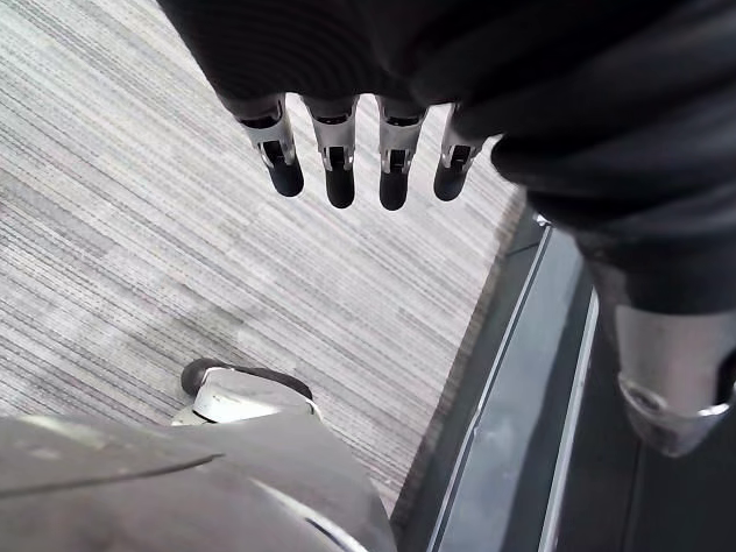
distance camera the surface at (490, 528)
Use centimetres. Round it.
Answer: approximately 47 cm
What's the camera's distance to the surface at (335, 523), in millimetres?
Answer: approximately 126 mm
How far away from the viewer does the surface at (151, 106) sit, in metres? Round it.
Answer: approximately 0.59 m
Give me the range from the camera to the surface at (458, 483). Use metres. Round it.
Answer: approximately 0.47 m
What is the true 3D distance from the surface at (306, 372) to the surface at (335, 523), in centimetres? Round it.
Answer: approximately 45 cm
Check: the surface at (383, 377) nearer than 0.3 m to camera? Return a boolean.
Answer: false
